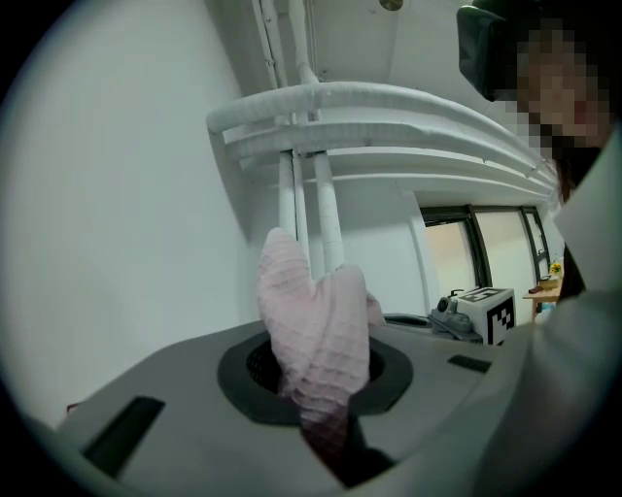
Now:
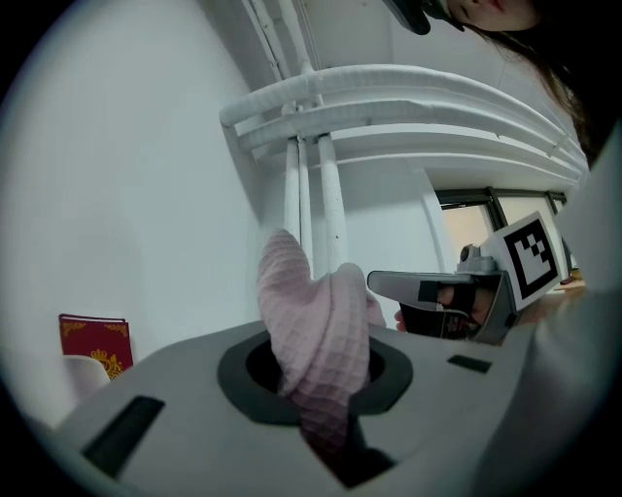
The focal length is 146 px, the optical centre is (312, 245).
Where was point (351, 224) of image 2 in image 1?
[343, 246]
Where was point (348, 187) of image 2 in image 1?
[340, 207]
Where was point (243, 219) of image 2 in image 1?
[232, 241]
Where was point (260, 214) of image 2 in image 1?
[248, 230]
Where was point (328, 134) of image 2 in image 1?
[324, 151]
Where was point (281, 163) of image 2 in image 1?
[267, 175]
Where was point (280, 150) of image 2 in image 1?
[269, 162]
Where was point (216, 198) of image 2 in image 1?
[203, 223]
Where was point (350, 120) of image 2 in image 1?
[350, 140]
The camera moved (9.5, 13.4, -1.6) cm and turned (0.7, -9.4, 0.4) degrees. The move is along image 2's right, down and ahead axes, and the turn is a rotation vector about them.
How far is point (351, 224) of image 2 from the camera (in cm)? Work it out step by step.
Match in image 1: (343, 246)
Lens distortion: small
Without the rotation = (343, 246) rotated by (-0.7, 9.4, -0.4) degrees = (369, 248)
Shift in y = 248 - 224 = 24 px
Pixels from centre = 248 - 245 = 3 px
Depth = (focal length * move down - pixels from centre * move ahead) / shift = (146 * 13.4 - 3 * (-1.6)) / 24 = (1956.4 - (-4.8)) / 24 = 1961.2 / 24 = 81.7 cm
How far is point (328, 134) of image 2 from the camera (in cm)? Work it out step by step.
Match in image 1: (324, 151)
Lens distortion: too large to triangulate
Depth ~ 74.6 cm
